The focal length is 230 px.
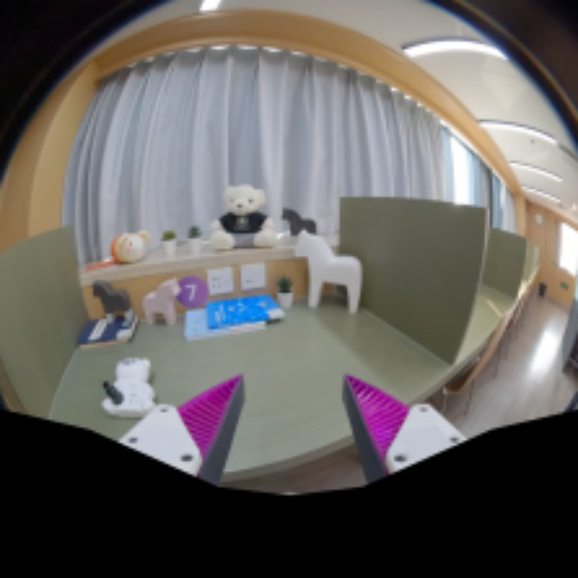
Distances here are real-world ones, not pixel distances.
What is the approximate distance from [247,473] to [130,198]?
3.886 feet

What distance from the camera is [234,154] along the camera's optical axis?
101.6 cm

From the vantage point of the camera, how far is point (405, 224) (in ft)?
1.756

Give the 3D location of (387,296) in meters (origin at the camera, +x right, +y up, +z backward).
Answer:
(0.303, -0.024, -0.653)

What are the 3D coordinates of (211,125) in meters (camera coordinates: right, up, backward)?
(-0.400, 0.837, -0.883)

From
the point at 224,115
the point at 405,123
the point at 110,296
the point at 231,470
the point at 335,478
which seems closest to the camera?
the point at 231,470

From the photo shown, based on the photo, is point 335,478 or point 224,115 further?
point 224,115

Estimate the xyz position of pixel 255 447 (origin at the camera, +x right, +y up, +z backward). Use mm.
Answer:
(-56, -259, -302)

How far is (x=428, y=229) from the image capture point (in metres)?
0.466

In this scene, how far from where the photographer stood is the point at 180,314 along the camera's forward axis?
0.734 metres

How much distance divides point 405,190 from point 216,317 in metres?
1.403

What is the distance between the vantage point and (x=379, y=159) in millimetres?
1203

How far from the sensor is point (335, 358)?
525 mm

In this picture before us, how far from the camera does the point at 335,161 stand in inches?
46.13

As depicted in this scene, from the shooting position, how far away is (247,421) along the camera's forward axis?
1.161 feet

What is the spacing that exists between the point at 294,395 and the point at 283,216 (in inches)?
26.48

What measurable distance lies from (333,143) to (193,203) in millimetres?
868

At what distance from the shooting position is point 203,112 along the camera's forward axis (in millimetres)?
834

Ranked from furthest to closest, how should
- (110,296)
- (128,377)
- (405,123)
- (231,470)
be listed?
(405,123), (110,296), (128,377), (231,470)

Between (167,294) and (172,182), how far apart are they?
0.715 metres

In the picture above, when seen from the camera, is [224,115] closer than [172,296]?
No

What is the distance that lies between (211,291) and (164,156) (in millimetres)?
825

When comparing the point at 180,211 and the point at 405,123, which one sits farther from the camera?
the point at 405,123
